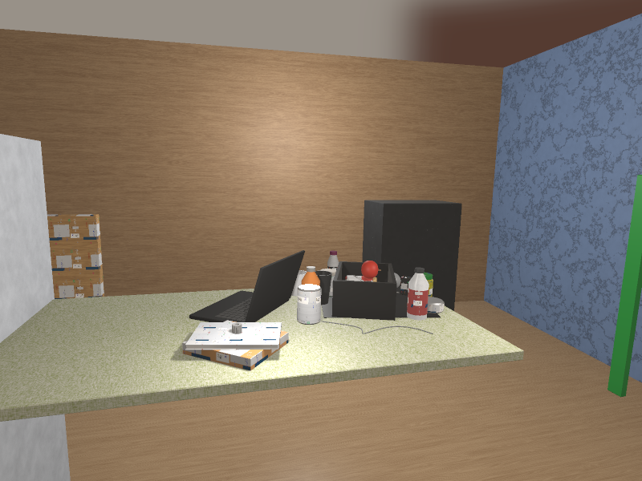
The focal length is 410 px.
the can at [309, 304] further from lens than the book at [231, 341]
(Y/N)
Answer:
Y
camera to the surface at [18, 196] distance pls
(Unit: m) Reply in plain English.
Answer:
Estimated at 1.21 meters.
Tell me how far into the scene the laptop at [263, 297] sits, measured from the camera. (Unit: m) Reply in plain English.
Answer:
The camera is 1.25 meters from the laptop at [263, 297].
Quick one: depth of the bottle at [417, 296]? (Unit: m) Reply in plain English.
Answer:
Maybe 1.30 meters.
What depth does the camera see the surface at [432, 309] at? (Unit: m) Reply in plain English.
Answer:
Looks like 1.37 meters.
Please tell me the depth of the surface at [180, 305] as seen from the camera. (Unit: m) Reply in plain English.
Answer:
Its depth is about 1.41 meters.
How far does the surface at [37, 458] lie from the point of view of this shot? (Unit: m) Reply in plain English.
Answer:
1.29 meters.
